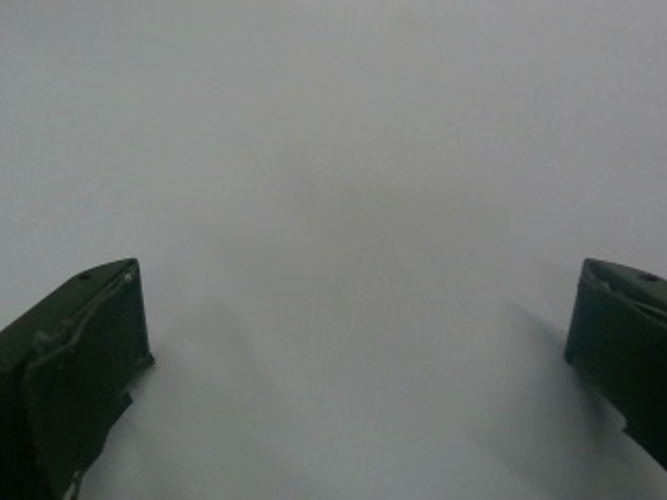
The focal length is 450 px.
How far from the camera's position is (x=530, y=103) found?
154 millimetres

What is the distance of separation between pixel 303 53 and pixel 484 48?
0.07 meters

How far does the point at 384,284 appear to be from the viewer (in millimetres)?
111

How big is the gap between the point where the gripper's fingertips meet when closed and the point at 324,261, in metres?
0.009

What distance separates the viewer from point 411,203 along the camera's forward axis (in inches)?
4.97

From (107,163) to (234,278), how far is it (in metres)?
0.06

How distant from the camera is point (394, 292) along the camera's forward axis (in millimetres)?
109

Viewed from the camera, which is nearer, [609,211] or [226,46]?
[609,211]

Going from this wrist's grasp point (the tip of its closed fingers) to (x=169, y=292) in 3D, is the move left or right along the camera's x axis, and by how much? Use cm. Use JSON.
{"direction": "left", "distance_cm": 4.4}

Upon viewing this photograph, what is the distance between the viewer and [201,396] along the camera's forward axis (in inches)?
3.71

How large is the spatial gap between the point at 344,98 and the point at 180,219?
70 mm

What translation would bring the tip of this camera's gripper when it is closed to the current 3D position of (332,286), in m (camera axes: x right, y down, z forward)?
(-0.005, 0.000, -0.003)

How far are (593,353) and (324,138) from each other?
0.09m

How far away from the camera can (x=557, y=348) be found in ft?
0.34

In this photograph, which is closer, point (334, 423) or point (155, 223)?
point (334, 423)

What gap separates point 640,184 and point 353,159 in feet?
0.27

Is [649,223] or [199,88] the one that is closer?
[649,223]

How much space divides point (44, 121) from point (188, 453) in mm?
119

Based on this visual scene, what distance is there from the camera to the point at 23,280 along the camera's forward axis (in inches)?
4.26

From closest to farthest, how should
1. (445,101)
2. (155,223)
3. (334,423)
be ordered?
(334,423) < (155,223) < (445,101)

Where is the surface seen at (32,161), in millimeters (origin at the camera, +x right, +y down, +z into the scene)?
(-91, -27, 132)

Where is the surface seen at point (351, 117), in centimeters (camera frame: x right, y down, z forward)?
(0.6, -4.3, 14.8)

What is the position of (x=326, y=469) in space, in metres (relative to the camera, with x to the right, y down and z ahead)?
(-0.001, 0.042, 0.086)

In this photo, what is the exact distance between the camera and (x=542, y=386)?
97 millimetres

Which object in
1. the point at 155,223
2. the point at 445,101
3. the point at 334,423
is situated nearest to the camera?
the point at 334,423

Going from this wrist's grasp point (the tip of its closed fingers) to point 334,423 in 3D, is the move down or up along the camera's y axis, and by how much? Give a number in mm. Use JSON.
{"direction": "down", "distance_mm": 27}

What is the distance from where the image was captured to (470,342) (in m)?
0.10
